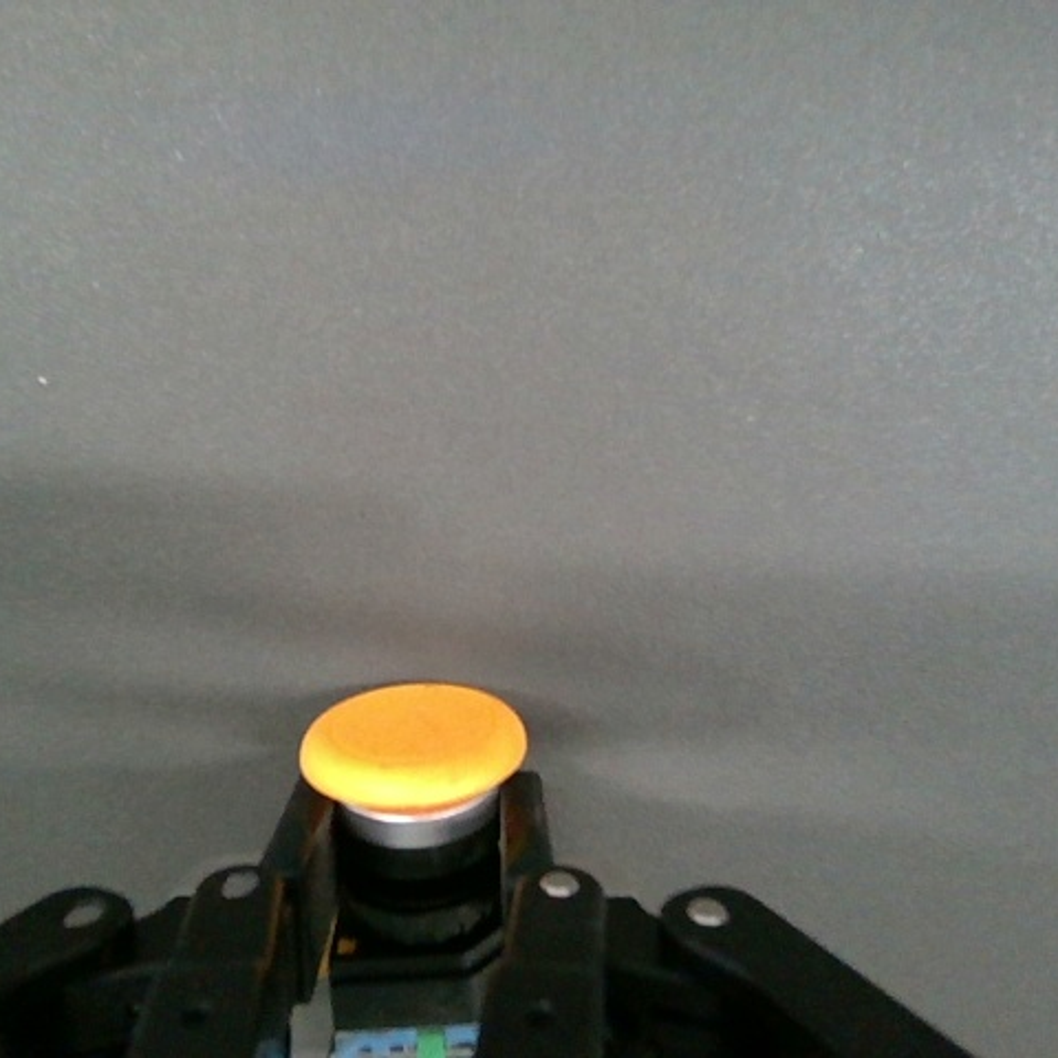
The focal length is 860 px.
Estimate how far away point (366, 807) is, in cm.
13.8
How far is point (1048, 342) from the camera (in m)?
0.157
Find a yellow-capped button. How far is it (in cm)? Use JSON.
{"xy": [411, 748], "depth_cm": 14.6}
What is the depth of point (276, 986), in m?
0.106
